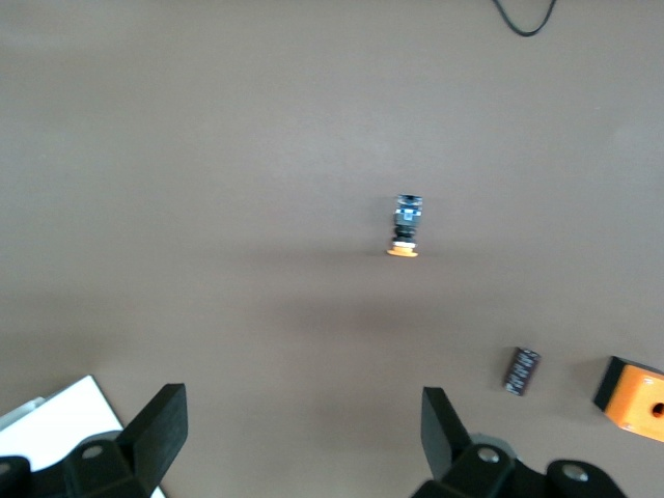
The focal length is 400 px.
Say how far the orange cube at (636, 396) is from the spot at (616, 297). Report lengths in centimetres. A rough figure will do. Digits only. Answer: 13
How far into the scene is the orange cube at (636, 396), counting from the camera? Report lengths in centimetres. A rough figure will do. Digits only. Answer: 51
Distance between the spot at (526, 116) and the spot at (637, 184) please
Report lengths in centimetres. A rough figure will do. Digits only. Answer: 17
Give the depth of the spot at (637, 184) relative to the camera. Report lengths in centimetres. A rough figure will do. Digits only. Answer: 53
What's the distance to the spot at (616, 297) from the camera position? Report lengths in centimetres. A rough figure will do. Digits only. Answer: 55
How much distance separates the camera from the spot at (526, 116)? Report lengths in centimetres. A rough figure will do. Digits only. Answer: 52
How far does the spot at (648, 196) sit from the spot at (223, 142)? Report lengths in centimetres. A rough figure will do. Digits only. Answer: 58
